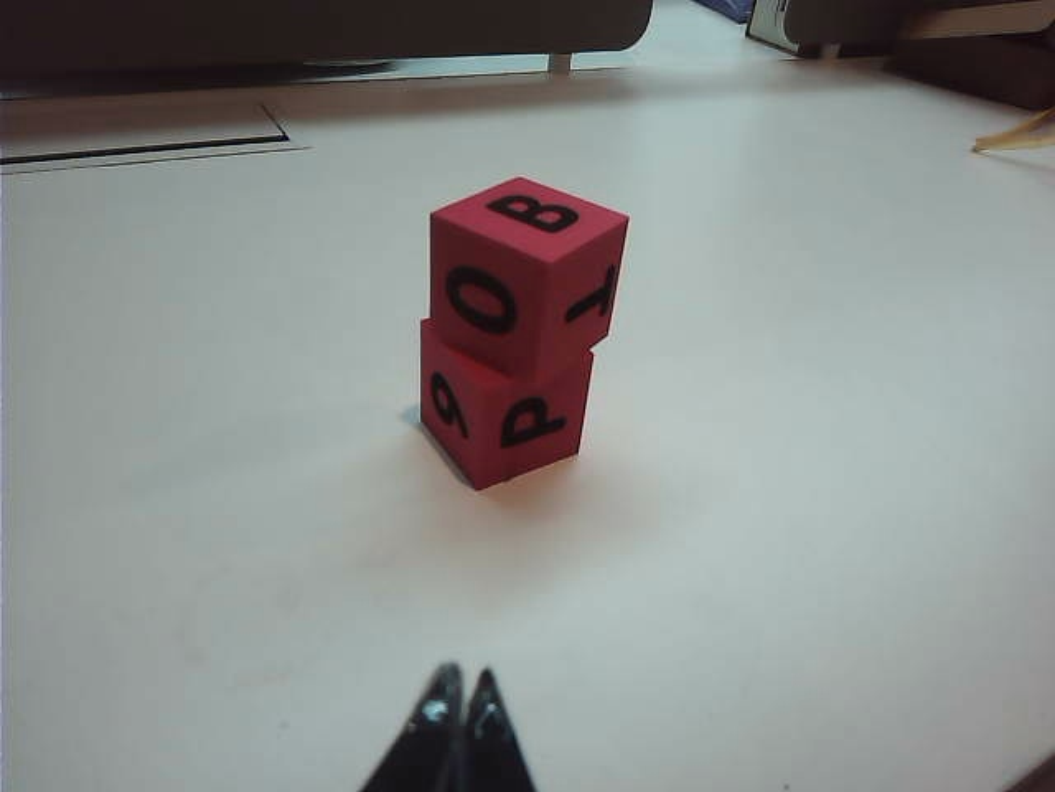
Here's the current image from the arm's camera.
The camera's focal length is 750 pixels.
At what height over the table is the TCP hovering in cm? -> The drop is 12.2cm.
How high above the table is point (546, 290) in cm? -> Its height is 9.1cm.
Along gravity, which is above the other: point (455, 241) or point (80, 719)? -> Point (455, 241) is higher.
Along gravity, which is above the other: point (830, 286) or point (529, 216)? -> Point (529, 216) is higher.
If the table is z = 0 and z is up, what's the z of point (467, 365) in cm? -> Its height is 5.1cm.
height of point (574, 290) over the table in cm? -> Its height is 8.5cm.
